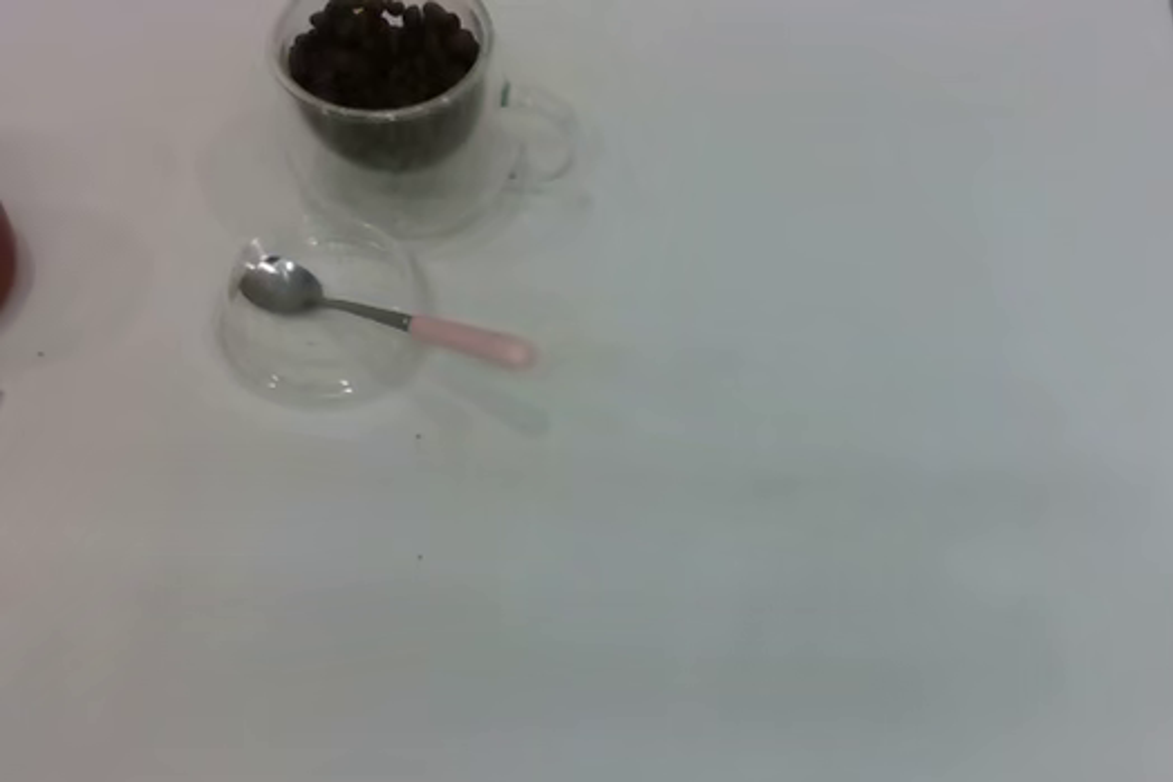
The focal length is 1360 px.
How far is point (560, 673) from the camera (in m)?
0.49
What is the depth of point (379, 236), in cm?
57.9
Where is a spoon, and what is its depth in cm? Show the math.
Position in the image: (276, 281)
Opposite edges: (242, 272), (517, 367)
Span in pixels = √((517 − 242)² + (367 − 272)²) = 291 px
Real span ≈ 12.1 cm
Depth = focal length × real span / span in pixels = 1360 × 12.1 / 291 = 56.5 cm
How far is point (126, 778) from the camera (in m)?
0.47
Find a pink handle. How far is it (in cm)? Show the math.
Position in the image: (489, 346)
Opposite edges: (413, 322), (533, 358)
Span in pixels = √((533 − 413)² + (358 − 322)²) = 125 px
Real span ≈ 5.1 cm
Depth = focal length × real span / span in pixels = 1360 × 5.1 / 125 = 55.5 cm
